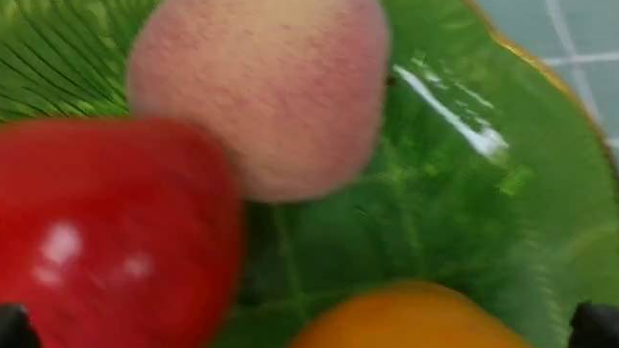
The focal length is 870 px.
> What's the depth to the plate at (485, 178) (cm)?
Around 31.1 centimetres
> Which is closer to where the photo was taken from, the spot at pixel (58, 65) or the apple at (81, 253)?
The apple at (81, 253)
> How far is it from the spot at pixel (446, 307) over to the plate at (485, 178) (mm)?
Around 91 millimetres
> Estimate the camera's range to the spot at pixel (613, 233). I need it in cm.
Around 29.1 centimetres
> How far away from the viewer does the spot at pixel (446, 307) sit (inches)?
Around 9.1 inches
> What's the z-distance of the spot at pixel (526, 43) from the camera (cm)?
Around 35.8 centimetres
